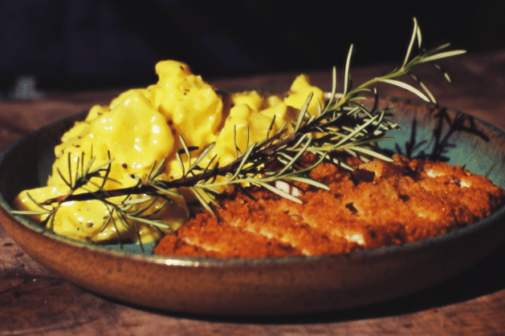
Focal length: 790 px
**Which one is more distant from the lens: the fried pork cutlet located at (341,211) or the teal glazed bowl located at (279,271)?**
The fried pork cutlet

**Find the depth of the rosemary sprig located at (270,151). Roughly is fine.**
37 cm

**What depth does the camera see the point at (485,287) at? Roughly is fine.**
36 cm

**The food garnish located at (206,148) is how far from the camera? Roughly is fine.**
36 cm

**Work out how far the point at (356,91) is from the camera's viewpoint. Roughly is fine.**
38 cm

